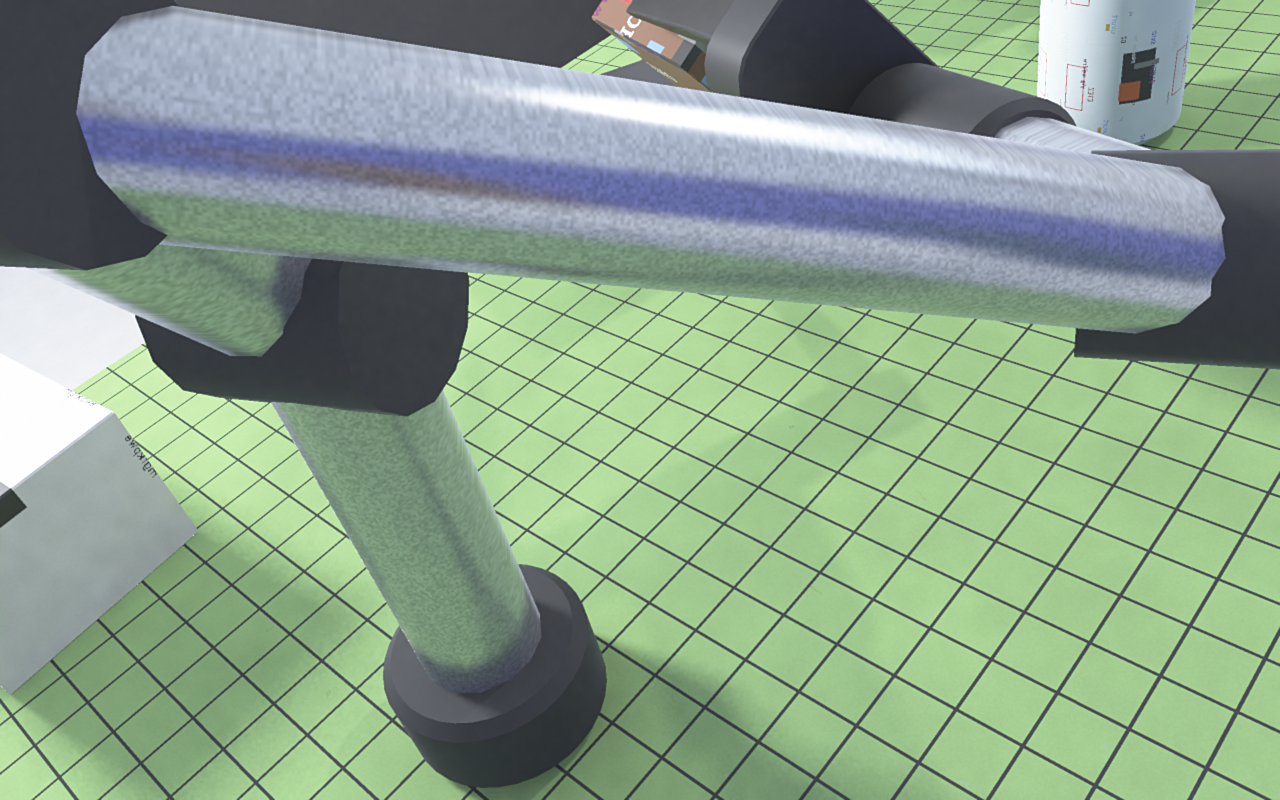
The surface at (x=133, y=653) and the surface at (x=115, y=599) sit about 3.2 centimetres from each other.
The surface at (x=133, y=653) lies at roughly 42.1 centimetres from the camera.
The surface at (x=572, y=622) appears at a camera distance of 34.4 centimetres.
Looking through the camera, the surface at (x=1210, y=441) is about 39.0 centimetres away.
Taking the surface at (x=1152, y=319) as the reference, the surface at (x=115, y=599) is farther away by 19.5 centimetres.
